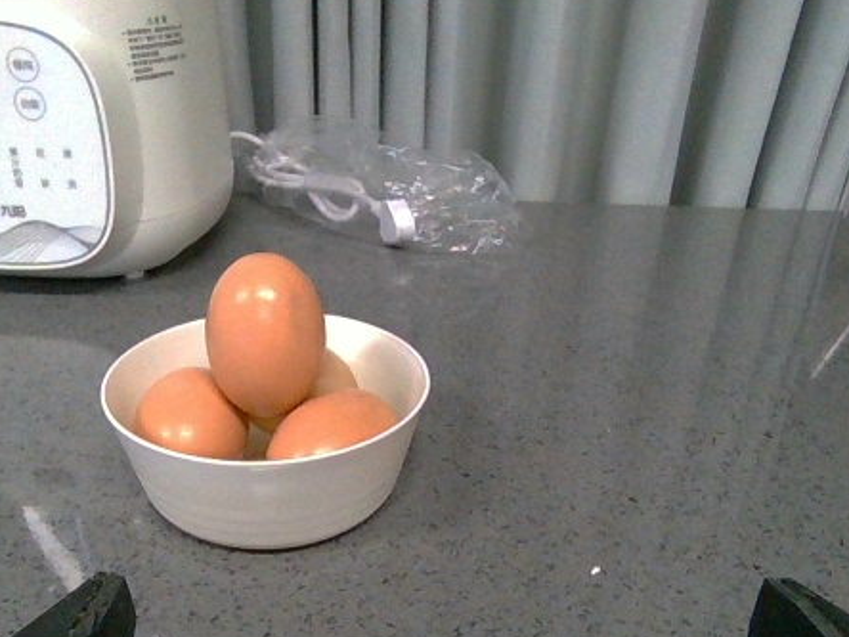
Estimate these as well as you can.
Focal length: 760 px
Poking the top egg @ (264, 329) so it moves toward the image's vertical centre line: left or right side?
Left.
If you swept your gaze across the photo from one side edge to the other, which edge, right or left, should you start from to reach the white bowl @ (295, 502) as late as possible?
Right.
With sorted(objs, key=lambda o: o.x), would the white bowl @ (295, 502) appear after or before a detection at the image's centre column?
Before.
